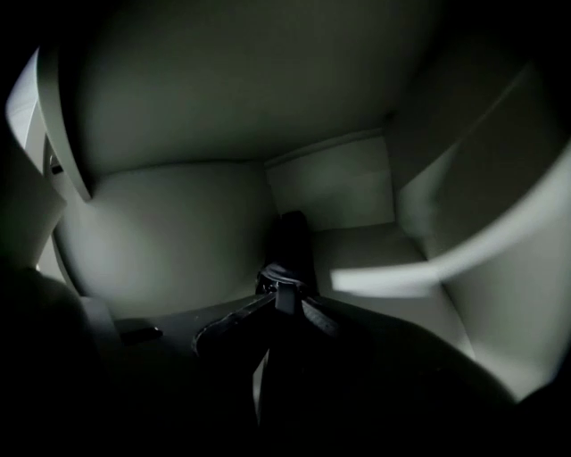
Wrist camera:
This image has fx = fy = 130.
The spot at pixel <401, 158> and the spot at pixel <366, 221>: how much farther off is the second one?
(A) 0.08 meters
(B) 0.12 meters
B

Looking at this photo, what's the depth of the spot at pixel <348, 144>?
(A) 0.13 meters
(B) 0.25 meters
B

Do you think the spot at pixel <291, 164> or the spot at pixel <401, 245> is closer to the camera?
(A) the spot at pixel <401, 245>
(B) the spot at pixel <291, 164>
A

